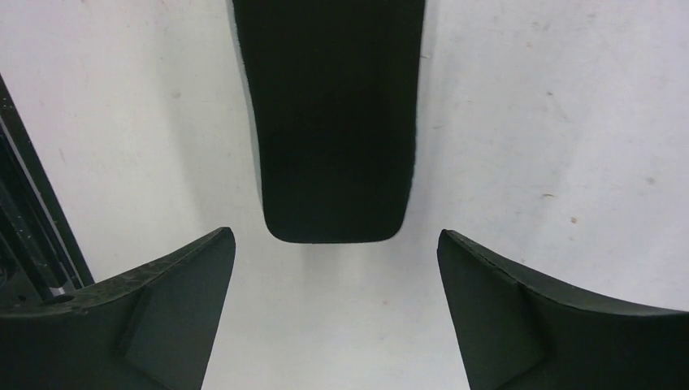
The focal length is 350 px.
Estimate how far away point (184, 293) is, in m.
0.102
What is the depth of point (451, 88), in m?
0.182
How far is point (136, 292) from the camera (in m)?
0.081
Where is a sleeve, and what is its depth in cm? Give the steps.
Position in the image: (333, 122)
Edge pixels: (255, 121), (415, 121)
Size in pixels = 415 - 255 = 160 px
Real size ≈ 8.7 cm
Depth = focal length × real size / size in pixels = 350 × 8.7 / 160 = 19.0 cm
